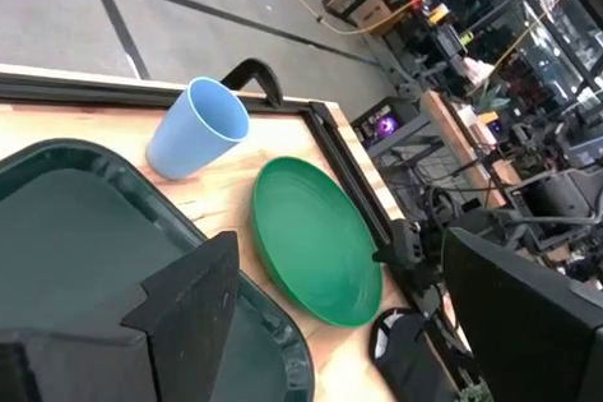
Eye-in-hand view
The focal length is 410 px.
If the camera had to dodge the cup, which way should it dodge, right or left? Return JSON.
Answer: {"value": "right"}
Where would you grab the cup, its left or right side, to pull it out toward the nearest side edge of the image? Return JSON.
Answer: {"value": "left"}
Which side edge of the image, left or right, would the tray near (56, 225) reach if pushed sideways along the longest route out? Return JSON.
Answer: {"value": "right"}
